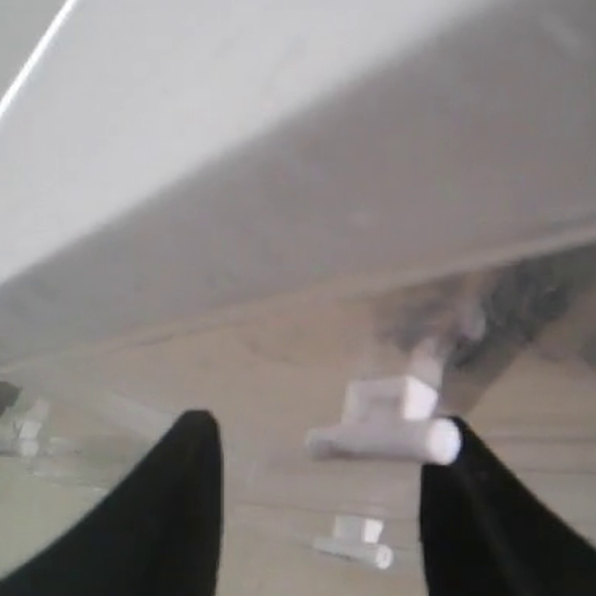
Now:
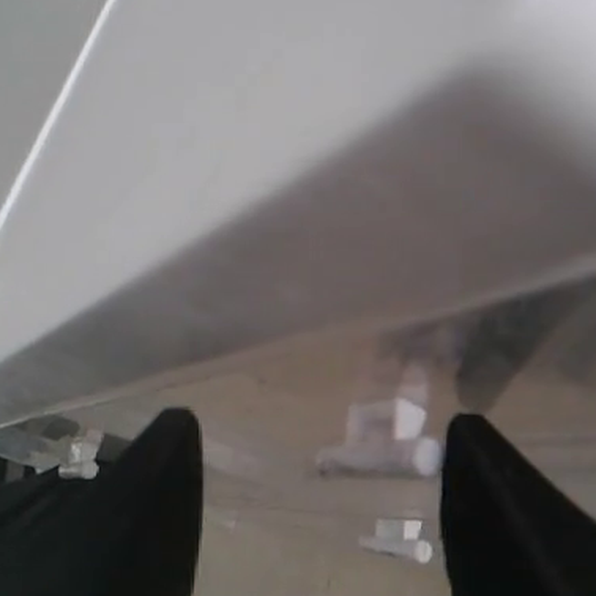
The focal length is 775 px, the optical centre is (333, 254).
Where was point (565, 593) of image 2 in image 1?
on the gripper
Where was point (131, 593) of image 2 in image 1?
on the gripper
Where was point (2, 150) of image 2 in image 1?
out of view
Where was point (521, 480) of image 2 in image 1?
on the gripper
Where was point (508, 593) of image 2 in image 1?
on the gripper
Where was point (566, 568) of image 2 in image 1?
on the gripper
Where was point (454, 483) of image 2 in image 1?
on the gripper
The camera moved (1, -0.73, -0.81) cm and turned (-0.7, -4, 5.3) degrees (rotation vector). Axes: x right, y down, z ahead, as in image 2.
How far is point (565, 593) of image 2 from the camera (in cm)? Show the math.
Match in image 1: it moves with the camera, so can't triangulate
Depth ≈ 7.1 cm
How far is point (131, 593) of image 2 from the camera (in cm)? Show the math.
Match in image 1: it moves with the camera, so can't triangulate
Depth ≈ 8.2 cm
